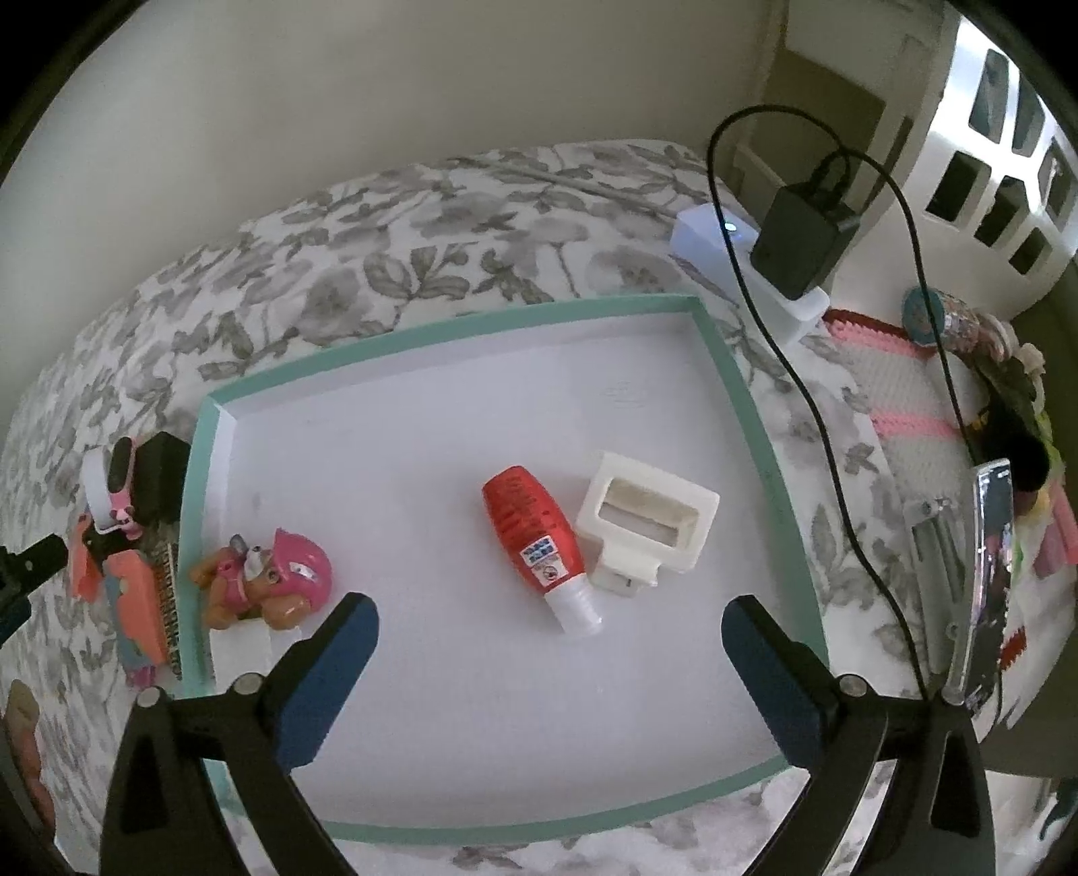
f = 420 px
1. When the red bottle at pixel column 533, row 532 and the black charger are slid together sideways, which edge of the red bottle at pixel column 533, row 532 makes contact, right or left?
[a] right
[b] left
[a] right
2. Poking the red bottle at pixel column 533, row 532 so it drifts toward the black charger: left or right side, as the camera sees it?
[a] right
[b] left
[b] left
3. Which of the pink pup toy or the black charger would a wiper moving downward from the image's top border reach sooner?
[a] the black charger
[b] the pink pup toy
[a] the black charger
